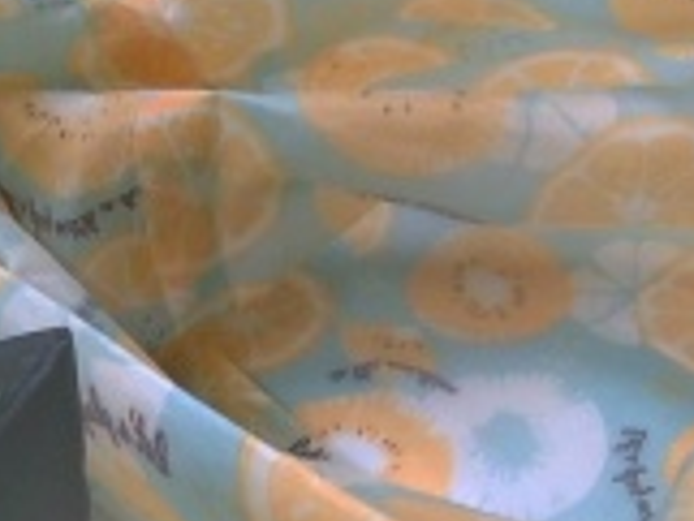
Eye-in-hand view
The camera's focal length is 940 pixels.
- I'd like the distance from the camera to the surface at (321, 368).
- Approximately 0.236 m.
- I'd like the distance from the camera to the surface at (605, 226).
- Approximately 0.228 m.
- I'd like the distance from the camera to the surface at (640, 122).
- Approximately 0.222 m.
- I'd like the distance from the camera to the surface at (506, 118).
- Approximately 0.227 m.
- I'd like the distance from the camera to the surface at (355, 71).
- Approximately 0.230 m.
